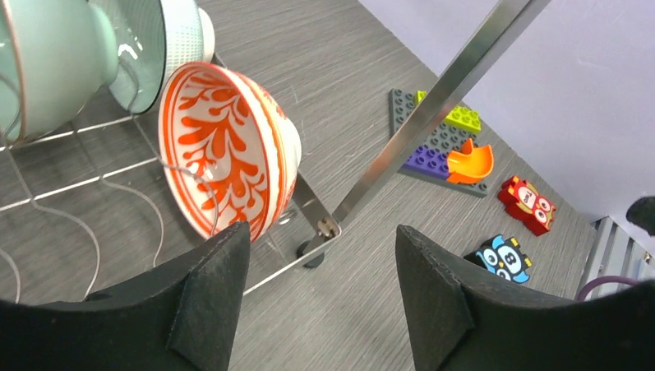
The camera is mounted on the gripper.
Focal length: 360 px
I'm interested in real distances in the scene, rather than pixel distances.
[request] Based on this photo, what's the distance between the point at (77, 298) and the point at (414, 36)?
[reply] Around 53.4 cm, point to point.
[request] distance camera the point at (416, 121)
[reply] Estimated at 16.7 cm.
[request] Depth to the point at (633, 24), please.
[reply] Close to 38.9 cm.
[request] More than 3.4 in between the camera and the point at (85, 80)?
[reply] yes
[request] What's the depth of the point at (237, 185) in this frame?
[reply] I'd say 26.1 cm.
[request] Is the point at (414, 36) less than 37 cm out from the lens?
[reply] no
